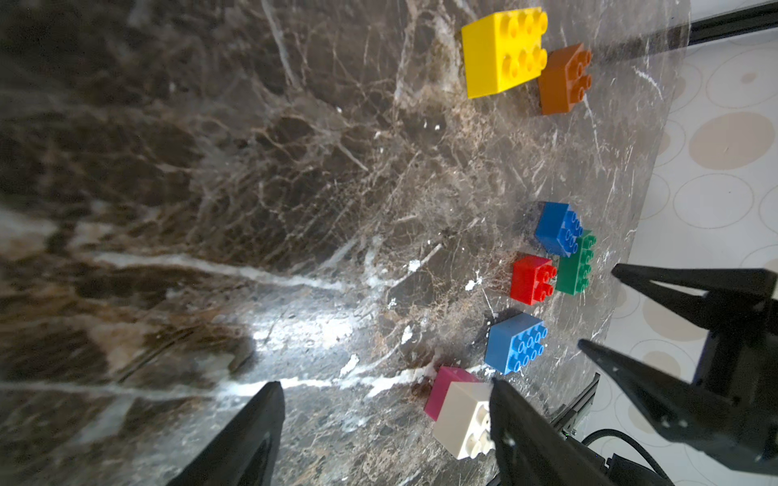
1. gap between jaw tips and the yellow block near [506, 58] (mm)? No need to be exact.
157
